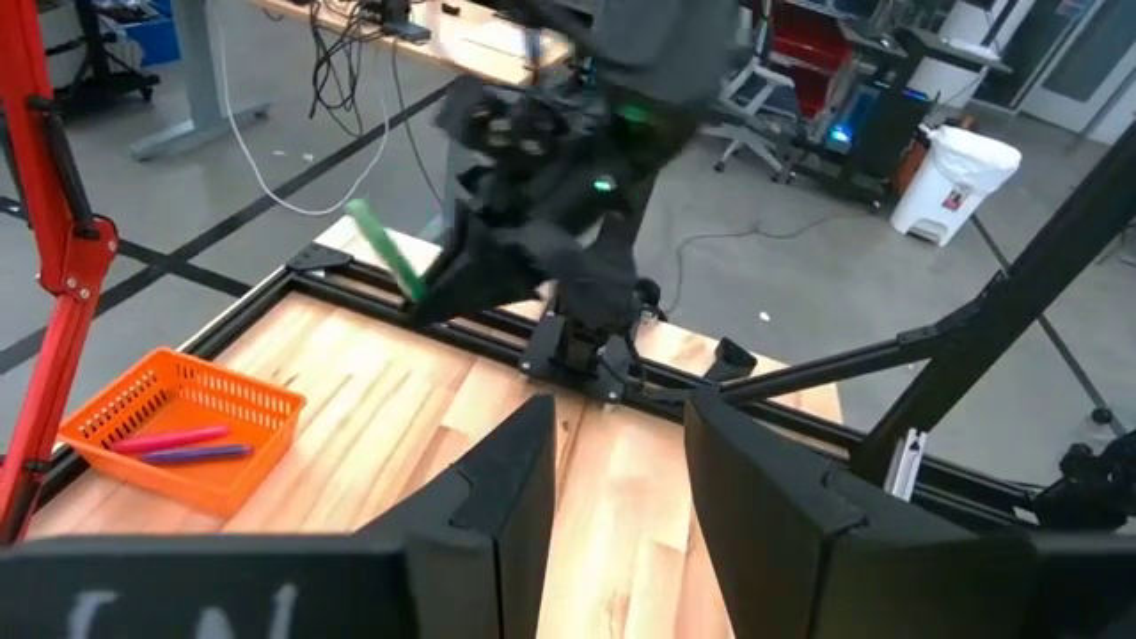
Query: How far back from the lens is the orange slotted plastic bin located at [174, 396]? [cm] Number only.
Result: 55.5
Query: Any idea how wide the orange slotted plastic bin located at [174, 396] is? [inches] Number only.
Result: 6.1
